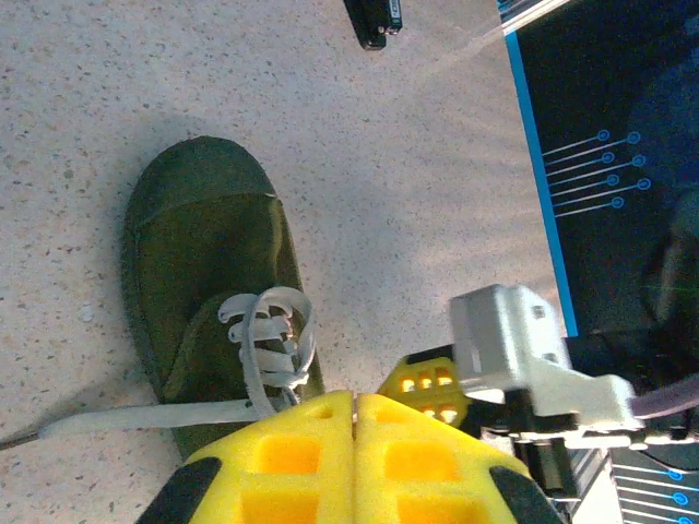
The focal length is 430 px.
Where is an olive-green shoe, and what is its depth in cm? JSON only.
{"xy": [208, 237], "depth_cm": 22.1}
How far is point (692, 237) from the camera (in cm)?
16.5
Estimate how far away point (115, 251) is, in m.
0.224
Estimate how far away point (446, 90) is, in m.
0.516
